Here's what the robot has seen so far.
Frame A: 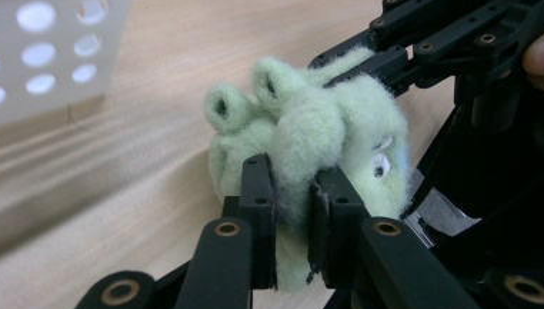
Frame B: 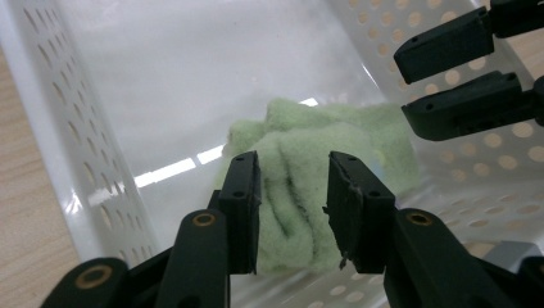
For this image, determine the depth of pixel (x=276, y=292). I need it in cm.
about 15.9 cm

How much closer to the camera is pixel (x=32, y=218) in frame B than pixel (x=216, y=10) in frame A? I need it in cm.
6.4 cm

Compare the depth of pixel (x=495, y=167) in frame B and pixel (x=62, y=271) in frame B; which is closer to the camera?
pixel (x=62, y=271) in frame B

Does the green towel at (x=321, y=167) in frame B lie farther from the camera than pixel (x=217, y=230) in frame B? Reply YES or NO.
YES

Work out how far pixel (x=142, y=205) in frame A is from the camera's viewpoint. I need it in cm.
about 12.5 cm

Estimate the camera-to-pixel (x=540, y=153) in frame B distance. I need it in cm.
about 15.1 cm

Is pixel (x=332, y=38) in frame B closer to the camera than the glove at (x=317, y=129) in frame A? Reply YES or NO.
NO

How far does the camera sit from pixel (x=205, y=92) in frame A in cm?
about 16.9 cm

